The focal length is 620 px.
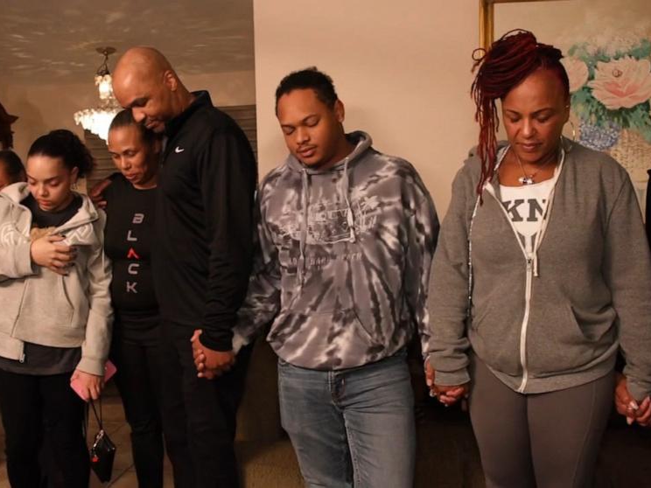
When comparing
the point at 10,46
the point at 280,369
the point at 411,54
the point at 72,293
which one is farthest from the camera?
the point at 10,46

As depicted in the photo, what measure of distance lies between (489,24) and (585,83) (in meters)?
0.37

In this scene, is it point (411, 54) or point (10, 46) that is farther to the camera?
point (10, 46)

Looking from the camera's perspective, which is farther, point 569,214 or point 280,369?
point 280,369

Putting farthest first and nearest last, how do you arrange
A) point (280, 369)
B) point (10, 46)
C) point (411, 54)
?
1. point (10, 46)
2. point (411, 54)
3. point (280, 369)

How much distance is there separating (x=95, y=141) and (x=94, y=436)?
3.37 m

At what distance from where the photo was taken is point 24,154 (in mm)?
5563

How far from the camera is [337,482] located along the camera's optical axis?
151cm

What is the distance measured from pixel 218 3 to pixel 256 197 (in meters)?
2.32

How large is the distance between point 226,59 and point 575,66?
3.32 meters

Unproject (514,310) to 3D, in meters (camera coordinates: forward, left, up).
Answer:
(1.28, -0.38, -0.13)

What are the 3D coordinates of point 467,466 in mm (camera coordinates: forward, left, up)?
(1859, -418, -657)

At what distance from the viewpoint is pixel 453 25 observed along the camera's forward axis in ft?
6.96

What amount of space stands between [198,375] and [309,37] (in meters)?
1.24

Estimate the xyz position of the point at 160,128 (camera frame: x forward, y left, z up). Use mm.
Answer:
(1676, 451, 317)

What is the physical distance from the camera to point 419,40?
6.99ft

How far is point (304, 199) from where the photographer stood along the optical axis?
1470mm

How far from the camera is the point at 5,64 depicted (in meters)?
4.81

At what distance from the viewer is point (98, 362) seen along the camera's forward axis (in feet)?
5.86

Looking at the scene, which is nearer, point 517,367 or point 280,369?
point 517,367

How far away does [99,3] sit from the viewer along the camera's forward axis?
11.2ft

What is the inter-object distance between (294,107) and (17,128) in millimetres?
5071

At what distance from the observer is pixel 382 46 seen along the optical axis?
2138 millimetres
